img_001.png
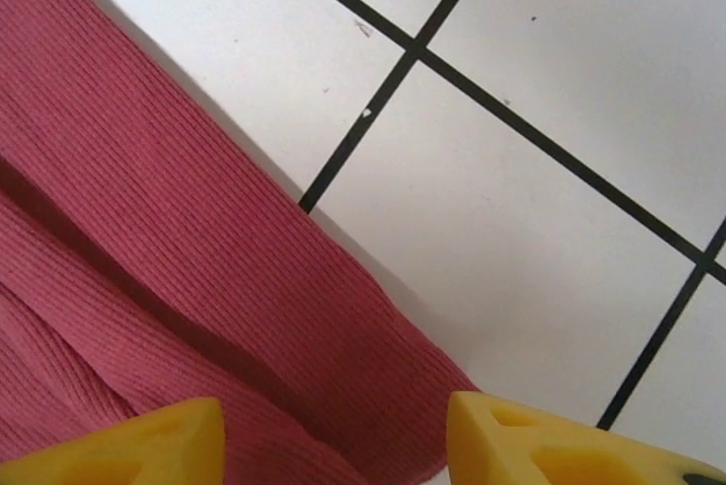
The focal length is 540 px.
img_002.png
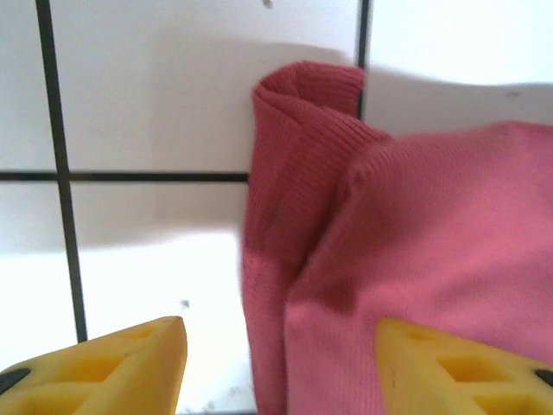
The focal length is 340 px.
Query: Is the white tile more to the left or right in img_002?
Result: left
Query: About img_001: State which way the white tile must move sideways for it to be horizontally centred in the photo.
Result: left
